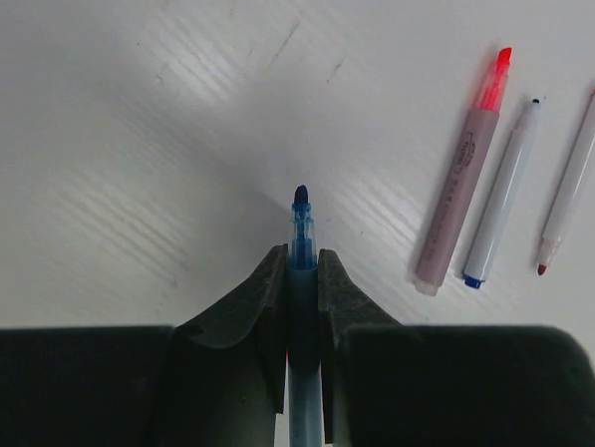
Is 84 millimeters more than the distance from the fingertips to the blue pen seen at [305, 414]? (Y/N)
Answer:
Y.
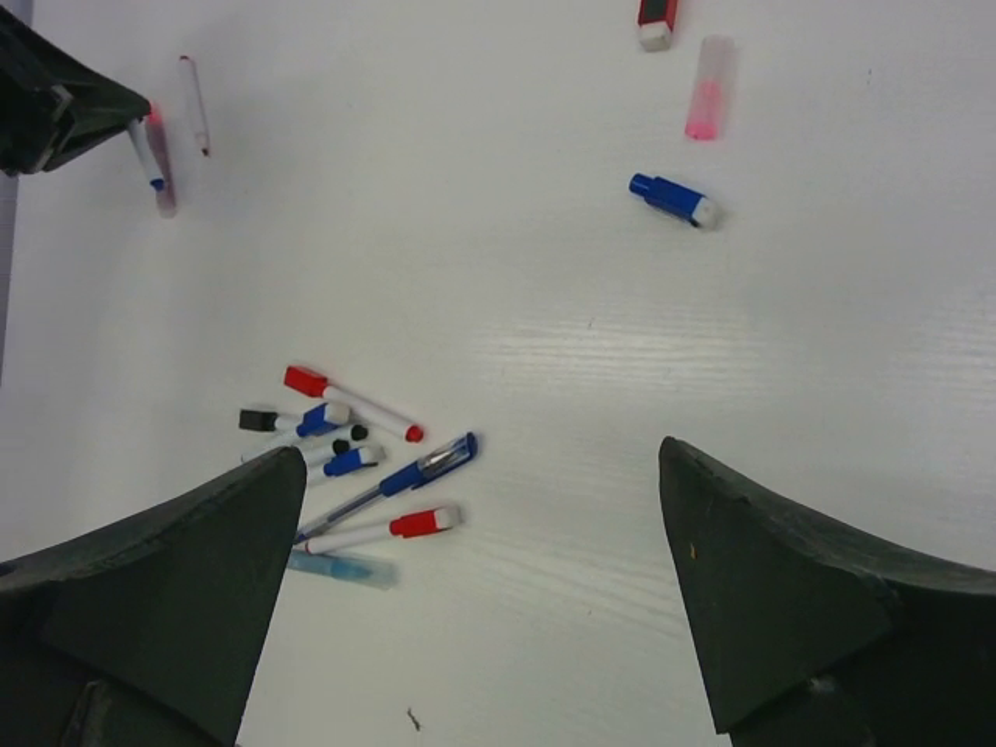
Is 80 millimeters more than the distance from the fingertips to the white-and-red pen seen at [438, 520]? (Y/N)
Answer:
N.
